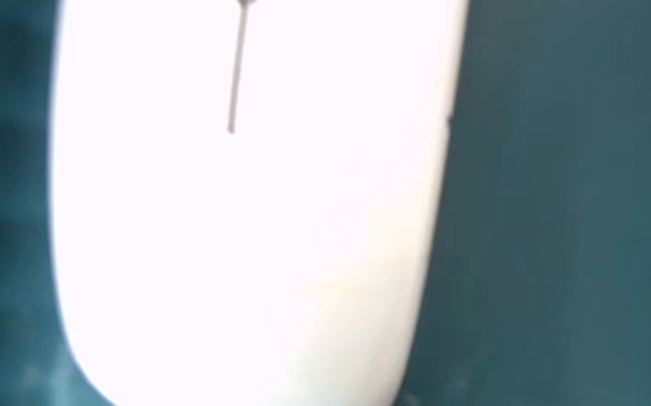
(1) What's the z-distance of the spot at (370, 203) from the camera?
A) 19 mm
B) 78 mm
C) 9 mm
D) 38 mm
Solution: B
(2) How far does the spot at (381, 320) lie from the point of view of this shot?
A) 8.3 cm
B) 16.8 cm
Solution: A
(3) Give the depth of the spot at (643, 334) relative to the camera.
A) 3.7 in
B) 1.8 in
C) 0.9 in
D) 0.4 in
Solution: A
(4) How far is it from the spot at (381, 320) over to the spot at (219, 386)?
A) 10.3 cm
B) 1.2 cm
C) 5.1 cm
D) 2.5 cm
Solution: D
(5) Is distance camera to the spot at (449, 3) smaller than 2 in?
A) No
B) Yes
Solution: A
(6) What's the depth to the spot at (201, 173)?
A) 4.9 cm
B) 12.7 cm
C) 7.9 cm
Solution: C
